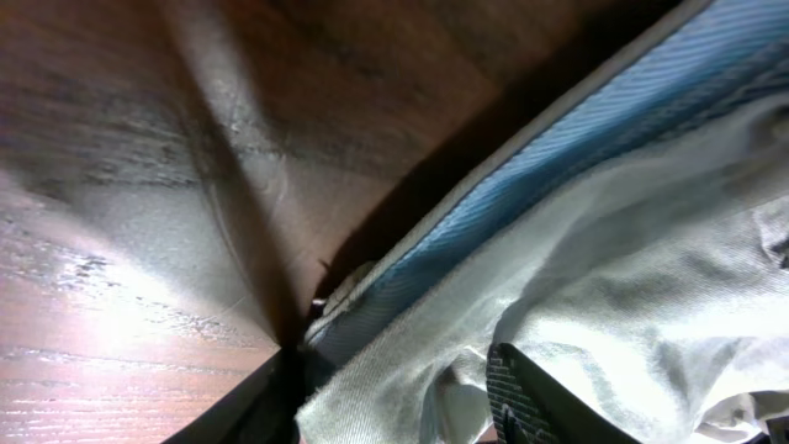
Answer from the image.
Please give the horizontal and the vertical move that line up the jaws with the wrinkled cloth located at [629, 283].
To center the wrinkled cloth located at [629, 283] on the tool axis, the gripper moves 60 mm right and 14 mm up.

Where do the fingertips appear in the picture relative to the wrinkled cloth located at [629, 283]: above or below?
The fingertips appear below the wrinkled cloth located at [629, 283] in the picture.

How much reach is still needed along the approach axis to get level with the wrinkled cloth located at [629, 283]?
Only counting the approach direction, the wrinkled cloth located at [629, 283] is forward of the fingertip plane by 13 mm.

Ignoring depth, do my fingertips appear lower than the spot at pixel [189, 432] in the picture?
No.

